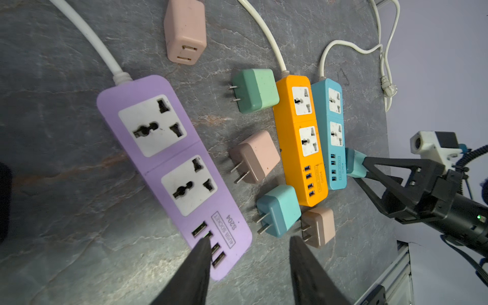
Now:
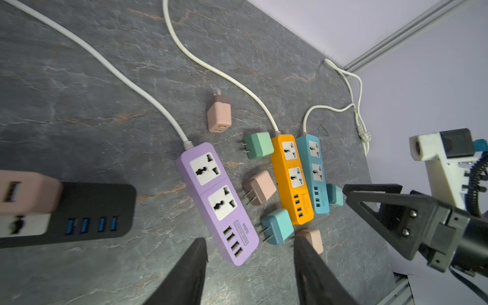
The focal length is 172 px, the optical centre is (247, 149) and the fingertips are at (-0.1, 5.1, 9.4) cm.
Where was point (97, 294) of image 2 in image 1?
out of view
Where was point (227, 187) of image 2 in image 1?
[200, 158]
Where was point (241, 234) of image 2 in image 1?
[223, 233]
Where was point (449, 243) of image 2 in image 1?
out of view
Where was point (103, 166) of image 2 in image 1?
out of view
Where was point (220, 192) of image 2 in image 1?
[187, 168]
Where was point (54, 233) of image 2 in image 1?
out of view
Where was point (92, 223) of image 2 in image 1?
out of view
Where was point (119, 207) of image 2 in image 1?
out of view
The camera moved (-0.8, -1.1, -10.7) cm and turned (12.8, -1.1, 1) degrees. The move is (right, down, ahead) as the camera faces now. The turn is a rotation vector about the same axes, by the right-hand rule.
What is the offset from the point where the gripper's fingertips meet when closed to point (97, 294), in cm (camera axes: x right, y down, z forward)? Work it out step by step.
Same point in image 1: out of view, so can't triangulate
Depth by eye ≈ 17.1 cm
Right of the camera ≈ -15.0 cm
Down from the camera ≈ 13.5 cm
Offset = (right, down, depth) − fingertips = (-15.0, 13.5, 17.1) − (-0.1, 5.1, 9.4) = (-14.9, 8.4, 7.7) cm
Between the fingers? no
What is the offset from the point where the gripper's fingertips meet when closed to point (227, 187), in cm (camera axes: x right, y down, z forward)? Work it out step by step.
Same point in image 1: (200, 158)
Lens distortion: small
Corrected for the turn = (200, 158) rotated by (-12.8, 1.1, -1) degrees = (202, 198)
Parallax in x = 202 − 227 = -25 px
Pixels from centre = 202 − 247 = -45 px
Depth = (focal length × move right − pixels from centre × move ahead) ÷ parallax = (172 × (-0.8) − (-45) × (-10.7)) ÷ (-25) = (-137.6 − 481.5) ÷ (-25) = -619.1 ÷ (-25) = 24.8 cm
Right of the camera ≈ -2.8 cm
Down from the camera ≈ 5.1 cm
Offset = (right, down, depth) − fingertips = (-2.8, 5.1, 24.8) − (-0.1, 5.1, 9.4) = (-2.7, 0.0, 15.4) cm
Between the fingers? no
